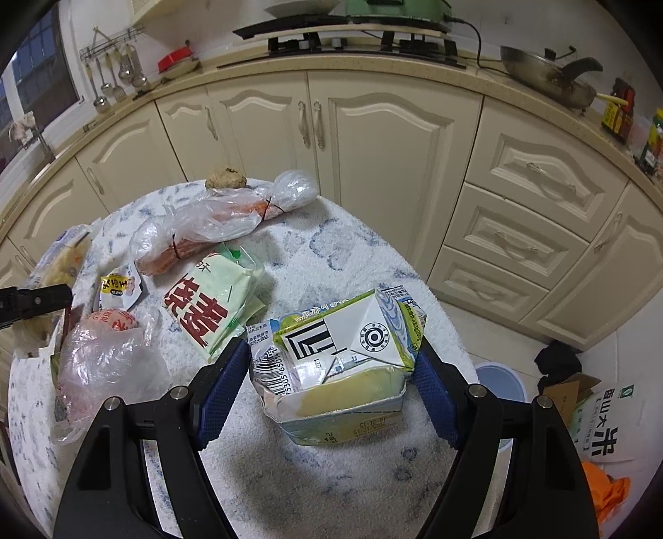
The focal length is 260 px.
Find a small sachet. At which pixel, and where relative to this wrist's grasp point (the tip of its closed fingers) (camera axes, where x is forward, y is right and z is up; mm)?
(120, 285), offset (43, -182, 25)

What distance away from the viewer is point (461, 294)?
77.1cm

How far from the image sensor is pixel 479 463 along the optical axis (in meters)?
0.044

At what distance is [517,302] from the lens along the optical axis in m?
0.649

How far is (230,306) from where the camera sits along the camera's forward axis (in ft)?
0.453

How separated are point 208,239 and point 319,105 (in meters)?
0.514

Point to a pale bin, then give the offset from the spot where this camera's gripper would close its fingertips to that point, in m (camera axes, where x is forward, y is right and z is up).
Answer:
(502, 382), offset (0.385, 0.468, -0.254)

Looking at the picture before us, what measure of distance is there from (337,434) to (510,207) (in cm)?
59.6

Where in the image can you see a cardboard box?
[568, 394]

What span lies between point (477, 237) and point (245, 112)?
739 mm

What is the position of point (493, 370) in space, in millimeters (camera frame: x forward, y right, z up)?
(514, 427, -248)

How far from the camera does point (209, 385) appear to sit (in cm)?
8.1

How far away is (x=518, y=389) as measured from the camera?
456mm

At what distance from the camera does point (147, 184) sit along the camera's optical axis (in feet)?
2.956

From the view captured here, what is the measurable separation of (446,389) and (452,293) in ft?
2.672

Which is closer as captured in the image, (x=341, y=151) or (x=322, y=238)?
(x=322, y=238)

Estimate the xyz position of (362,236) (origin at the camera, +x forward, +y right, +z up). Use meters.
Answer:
(0.183, 0.027, 0.026)

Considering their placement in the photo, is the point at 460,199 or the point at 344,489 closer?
the point at 344,489

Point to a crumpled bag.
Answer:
[108,357]

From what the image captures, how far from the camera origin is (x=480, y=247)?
1.954 ft

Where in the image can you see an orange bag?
(609, 494)

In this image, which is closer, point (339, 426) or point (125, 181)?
point (339, 426)
